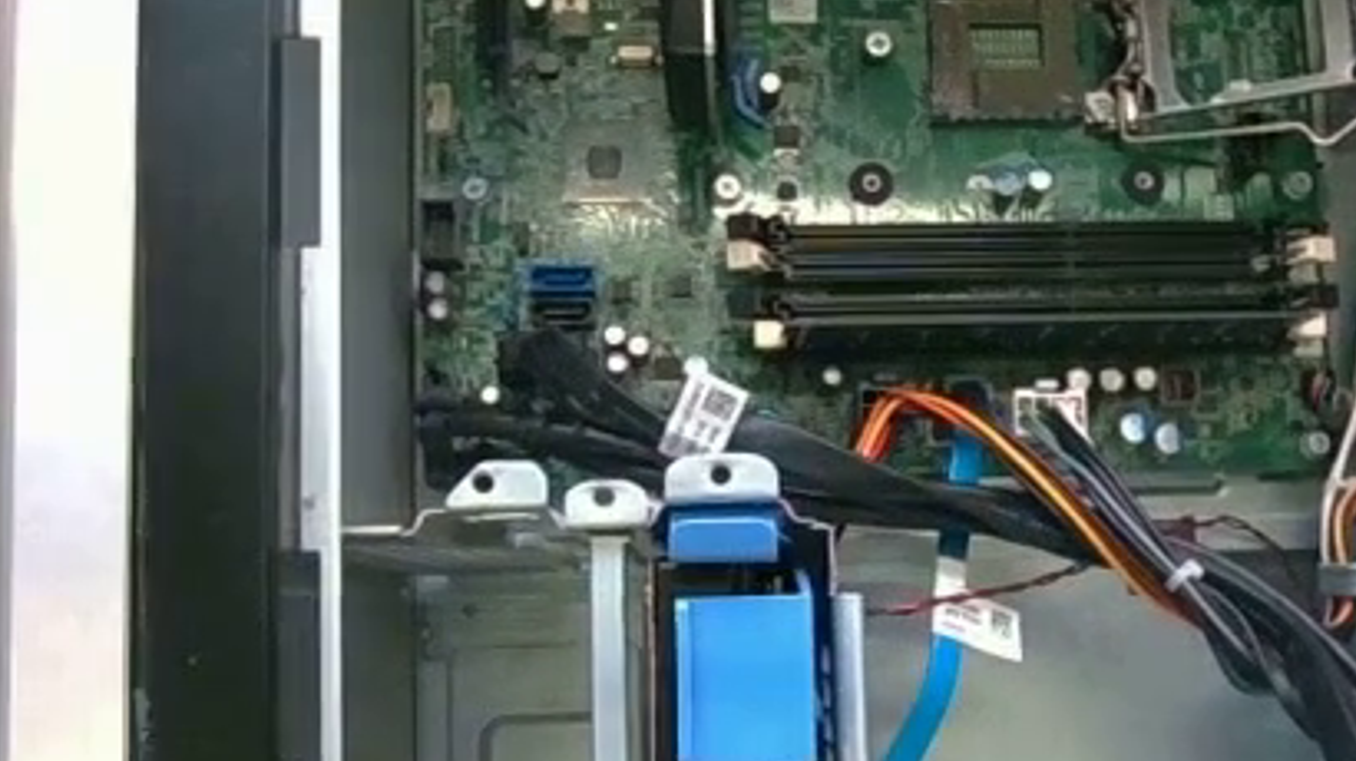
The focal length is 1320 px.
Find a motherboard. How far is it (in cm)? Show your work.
Location: (798, 107)
Opposite edges: (424, 87), (1288, 87)
Size in pixels = 1288 - 424 = 864 px
Physical size ≈ 22.7 cm
Depth = focal length × physical size / size in pixels = 1320 × 22.7 / 864 = 34.7 cm
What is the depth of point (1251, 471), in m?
0.356
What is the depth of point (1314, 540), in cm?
35.9
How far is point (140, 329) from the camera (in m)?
0.181
